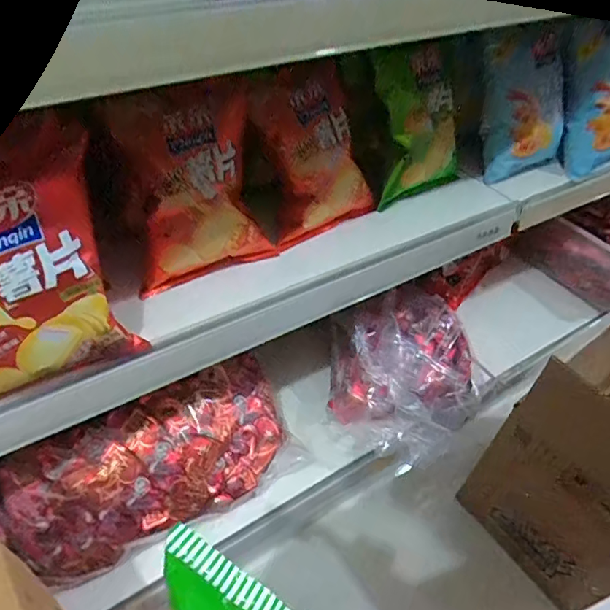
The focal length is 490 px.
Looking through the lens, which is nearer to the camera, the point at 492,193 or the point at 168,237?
the point at 168,237

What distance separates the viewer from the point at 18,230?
37.1cm

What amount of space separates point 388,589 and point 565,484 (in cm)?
36.1

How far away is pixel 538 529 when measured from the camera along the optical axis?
787 mm

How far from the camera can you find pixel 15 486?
58.1cm

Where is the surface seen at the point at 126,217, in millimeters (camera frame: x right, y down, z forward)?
(-190, -93, 522)

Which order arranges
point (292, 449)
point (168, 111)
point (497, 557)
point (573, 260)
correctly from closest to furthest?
point (168, 111) → point (292, 449) → point (497, 557) → point (573, 260)

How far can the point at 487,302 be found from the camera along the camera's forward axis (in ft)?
3.604

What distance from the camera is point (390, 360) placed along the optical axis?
31.36 inches

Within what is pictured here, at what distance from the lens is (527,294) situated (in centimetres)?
110.0

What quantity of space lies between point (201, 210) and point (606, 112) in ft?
2.228

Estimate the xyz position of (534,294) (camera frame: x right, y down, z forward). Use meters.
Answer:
(0.520, -0.024, 1.112)

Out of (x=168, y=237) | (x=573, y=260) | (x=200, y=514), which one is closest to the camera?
(x=168, y=237)

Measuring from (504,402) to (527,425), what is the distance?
1.248 ft

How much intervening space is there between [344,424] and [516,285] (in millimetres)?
569

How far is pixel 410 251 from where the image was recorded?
0.649 meters

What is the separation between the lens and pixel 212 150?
50.3 cm

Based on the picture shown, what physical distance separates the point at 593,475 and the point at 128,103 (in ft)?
2.305

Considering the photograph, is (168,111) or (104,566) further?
(104,566)

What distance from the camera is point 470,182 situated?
0.774 m

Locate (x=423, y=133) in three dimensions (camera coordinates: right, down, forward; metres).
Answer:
(0.166, -0.239, 0.686)

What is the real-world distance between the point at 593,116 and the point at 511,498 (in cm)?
62.1

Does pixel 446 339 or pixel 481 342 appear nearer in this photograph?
pixel 446 339
